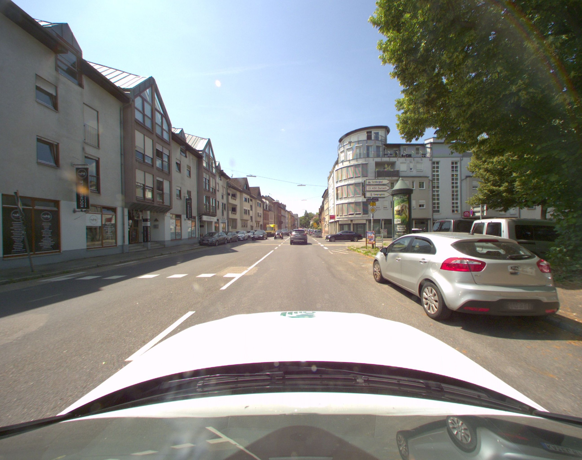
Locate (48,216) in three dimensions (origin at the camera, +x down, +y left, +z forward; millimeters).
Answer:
(-578, 11895, 10491)

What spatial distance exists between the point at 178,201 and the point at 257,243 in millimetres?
9139

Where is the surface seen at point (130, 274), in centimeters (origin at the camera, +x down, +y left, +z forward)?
(163, 596, 789)

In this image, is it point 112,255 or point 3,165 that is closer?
point 3,165

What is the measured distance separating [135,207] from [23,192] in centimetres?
646

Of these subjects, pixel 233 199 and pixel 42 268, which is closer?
pixel 42 268

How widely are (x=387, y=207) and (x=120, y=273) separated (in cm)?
3169

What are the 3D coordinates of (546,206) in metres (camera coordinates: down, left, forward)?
(-0.64, -7.22, 6.25)

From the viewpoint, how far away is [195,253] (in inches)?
583

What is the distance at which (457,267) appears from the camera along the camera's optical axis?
3380 millimetres

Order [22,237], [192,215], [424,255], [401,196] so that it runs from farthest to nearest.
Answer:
1. [192,215]
2. [401,196]
3. [22,237]
4. [424,255]

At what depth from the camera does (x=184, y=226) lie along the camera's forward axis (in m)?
23.5

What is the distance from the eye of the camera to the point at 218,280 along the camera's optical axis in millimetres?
6340

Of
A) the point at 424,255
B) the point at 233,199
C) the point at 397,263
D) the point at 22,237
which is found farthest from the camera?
the point at 233,199

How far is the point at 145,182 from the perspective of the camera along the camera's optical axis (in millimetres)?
16671

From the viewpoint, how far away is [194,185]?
26.3m

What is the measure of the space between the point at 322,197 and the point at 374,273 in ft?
179

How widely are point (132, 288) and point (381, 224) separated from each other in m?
31.9

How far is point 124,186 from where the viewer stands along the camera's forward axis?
15.1m

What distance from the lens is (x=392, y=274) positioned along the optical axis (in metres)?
5.18

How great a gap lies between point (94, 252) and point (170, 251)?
4.16 metres

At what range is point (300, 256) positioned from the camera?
1216cm

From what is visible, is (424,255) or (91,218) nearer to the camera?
(424,255)
